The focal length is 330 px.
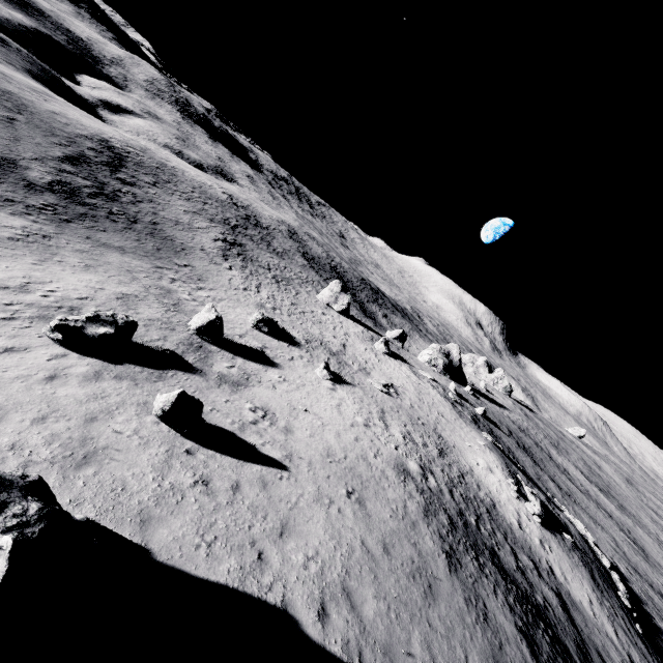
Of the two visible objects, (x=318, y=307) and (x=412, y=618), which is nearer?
(x=412, y=618)

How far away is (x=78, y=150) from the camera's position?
133 ft

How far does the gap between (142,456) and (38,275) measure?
601 inches

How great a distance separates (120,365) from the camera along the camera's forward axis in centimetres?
1422

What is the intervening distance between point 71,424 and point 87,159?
147 feet

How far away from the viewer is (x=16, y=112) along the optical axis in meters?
37.0

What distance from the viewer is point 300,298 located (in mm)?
51719

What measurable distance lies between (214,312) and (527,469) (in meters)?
43.6

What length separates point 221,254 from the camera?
46719 millimetres

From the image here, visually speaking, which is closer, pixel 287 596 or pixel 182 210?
pixel 287 596

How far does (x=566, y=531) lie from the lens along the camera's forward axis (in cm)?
2783

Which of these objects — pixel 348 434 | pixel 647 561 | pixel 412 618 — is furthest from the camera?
pixel 647 561

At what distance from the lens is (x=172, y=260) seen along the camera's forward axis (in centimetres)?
3588

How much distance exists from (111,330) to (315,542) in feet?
39.8

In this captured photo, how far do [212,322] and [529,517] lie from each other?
1057 inches

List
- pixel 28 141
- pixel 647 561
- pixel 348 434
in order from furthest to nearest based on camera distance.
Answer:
pixel 647 561 → pixel 28 141 → pixel 348 434

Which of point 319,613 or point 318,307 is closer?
point 319,613

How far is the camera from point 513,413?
79000 mm

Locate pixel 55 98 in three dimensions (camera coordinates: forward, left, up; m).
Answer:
(56.34, 46.92, 39.53)

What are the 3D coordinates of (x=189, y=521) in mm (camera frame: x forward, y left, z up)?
(8602, 3696, -4932)

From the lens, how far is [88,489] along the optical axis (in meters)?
8.11

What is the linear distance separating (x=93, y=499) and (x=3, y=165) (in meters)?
34.5

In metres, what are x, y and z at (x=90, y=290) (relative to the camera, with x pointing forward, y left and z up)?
(20.19, 14.67, 2.49)
